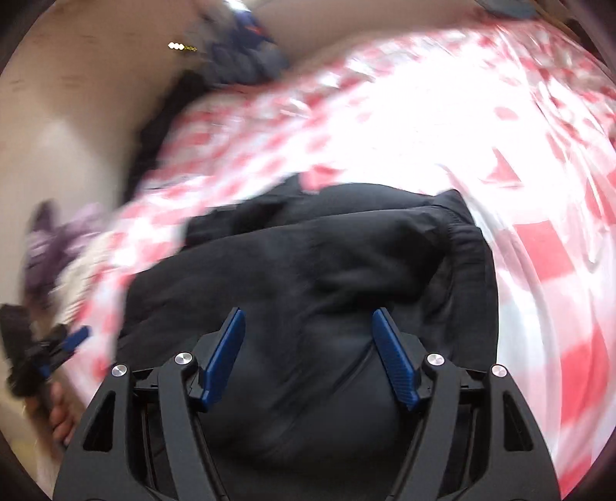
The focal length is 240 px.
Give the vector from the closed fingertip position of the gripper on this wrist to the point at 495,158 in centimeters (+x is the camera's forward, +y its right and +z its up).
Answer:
(6.2, 21.7, 14.4)

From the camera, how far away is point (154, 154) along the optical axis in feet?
2.654

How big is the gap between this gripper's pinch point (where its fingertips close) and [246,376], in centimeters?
6.0

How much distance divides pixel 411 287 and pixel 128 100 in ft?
4.965

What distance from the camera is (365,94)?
1.530ft

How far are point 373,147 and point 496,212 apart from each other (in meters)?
0.223

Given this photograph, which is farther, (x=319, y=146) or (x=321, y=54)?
(x=321, y=54)

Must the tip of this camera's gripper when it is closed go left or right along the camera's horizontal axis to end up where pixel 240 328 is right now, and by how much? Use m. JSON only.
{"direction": "left", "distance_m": 0.032}

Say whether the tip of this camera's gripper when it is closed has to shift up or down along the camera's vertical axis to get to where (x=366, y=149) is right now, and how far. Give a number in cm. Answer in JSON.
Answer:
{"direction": "up", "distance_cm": 19.7}

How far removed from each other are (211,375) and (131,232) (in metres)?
0.731

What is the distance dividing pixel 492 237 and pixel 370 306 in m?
0.131

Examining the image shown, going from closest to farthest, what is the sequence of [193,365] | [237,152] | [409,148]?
1. [193,365]
2. [409,148]
3. [237,152]

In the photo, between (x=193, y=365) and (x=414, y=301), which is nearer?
(x=193, y=365)

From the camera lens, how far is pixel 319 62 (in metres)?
0.705

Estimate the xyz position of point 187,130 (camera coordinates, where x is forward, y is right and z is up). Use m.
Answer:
(0.810, -0.489, 0.506)

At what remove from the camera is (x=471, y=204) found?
189 mm

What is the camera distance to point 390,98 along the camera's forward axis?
1.314ft

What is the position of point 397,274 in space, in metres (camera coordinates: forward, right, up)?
(0.160, 0.066, -0.016)

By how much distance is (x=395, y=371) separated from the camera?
76 mm

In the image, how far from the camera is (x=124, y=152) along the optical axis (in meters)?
0.854

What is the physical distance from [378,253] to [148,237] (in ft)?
2.010

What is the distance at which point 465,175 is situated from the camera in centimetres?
20.8

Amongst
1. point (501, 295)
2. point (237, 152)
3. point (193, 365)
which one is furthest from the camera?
point (237, 152)

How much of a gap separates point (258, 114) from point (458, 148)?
0.677m

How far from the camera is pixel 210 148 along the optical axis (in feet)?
2.417

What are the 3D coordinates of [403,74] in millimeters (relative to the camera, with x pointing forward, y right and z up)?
(432, 245, 444)

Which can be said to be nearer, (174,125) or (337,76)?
(337,76)
